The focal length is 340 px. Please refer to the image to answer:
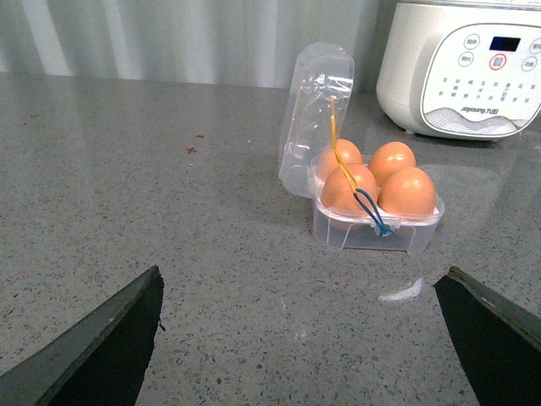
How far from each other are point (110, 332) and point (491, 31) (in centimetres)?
47.4

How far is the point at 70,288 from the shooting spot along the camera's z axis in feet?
0.708

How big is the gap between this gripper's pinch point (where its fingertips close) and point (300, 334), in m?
0.108

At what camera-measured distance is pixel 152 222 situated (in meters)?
0.279

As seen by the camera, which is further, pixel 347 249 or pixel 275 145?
pixel 275 145

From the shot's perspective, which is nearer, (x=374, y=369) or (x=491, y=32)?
(x=374, y=369)

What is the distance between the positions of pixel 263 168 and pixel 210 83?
40.7 centimetres

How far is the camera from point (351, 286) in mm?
229

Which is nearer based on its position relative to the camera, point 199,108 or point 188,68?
point 199,108

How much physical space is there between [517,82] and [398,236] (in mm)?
304

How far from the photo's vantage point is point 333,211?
245mm

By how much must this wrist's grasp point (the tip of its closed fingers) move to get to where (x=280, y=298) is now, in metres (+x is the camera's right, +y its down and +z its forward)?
(-0.002, 0.037, 0.116)

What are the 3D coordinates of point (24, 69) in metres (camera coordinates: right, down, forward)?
(-0.512, -0.288, 0.696)

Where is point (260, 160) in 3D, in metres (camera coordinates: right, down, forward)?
(-0.010, -0.055, 0.390)

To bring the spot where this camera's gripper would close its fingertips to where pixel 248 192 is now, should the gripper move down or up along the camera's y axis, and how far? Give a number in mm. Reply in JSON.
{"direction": "up", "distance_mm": 37}

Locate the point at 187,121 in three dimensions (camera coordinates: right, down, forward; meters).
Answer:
(-0.122, -0.128, 0.496)

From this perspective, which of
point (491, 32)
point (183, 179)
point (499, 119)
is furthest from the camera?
point (499, 119)

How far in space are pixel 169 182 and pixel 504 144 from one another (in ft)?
1.530

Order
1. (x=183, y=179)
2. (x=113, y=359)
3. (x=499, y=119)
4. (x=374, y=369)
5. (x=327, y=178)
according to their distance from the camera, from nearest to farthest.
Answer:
1. (x=113, y=359)
2. (x=374, y=369)
3. (x=327, y=178)
4. (x=183, y=179)
5. (x=499, y=119)

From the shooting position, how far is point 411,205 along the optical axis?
0.243 metres

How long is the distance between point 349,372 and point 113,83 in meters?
0.691

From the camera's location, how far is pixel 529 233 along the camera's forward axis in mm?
295

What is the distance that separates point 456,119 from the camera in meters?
0.430

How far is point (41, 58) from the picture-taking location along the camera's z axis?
683 mm

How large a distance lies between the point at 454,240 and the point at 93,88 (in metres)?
0.651

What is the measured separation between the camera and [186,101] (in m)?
0.592

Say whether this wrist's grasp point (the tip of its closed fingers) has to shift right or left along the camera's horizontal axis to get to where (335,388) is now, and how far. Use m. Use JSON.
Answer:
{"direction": "right", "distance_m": 0.024}
